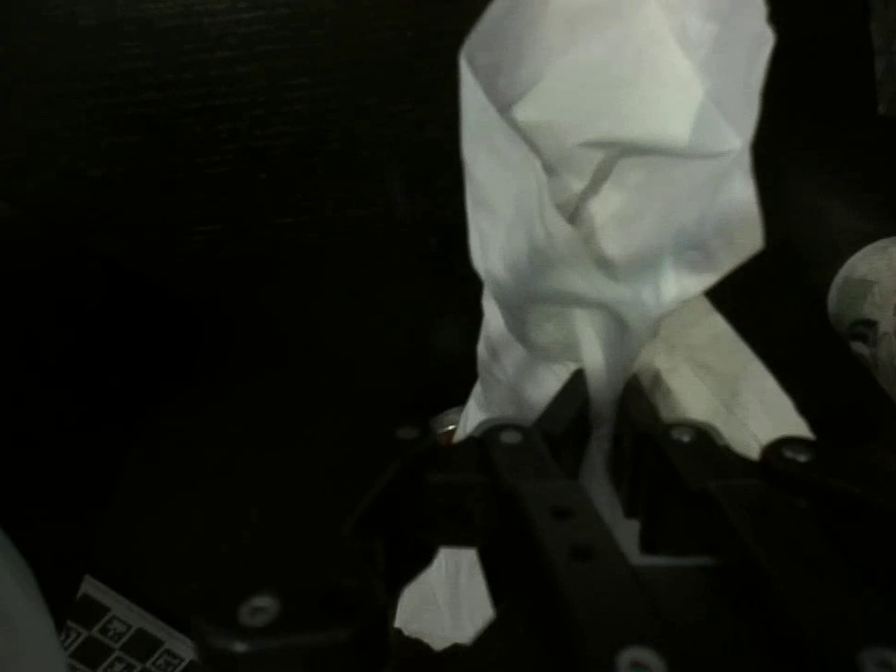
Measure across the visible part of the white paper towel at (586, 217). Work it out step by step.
Real size ≈ 6.0 cm
Edges: (468, 217), (758, 217)
Size in pixels = 758 - 468 = 290 px
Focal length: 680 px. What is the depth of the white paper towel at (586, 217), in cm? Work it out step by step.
Depth = focal length × real size / size in pixels = 680 × 6.0 / 290 = 14.1 cm
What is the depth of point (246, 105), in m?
0.30
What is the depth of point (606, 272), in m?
0.14
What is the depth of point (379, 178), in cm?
31.9
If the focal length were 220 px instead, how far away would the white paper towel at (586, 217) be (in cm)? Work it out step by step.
Depth = focal length × real size / size in pixels = 220 × 6.0 / 290 = 4.6 cm
